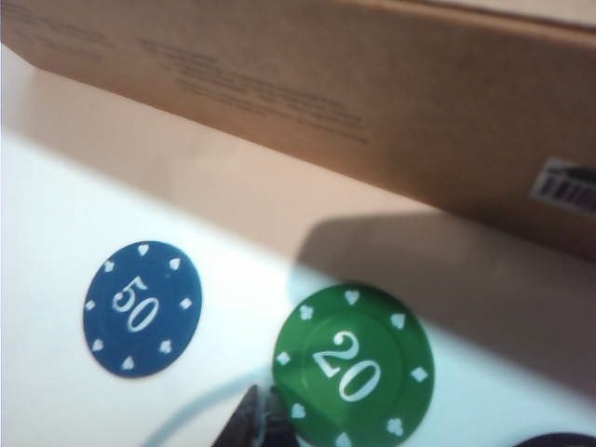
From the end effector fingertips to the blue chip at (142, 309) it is 1.8 inches.
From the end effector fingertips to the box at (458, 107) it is 2.8 inches.
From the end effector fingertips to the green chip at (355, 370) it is 0.9 inches.
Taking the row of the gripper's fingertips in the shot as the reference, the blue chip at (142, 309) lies above it.
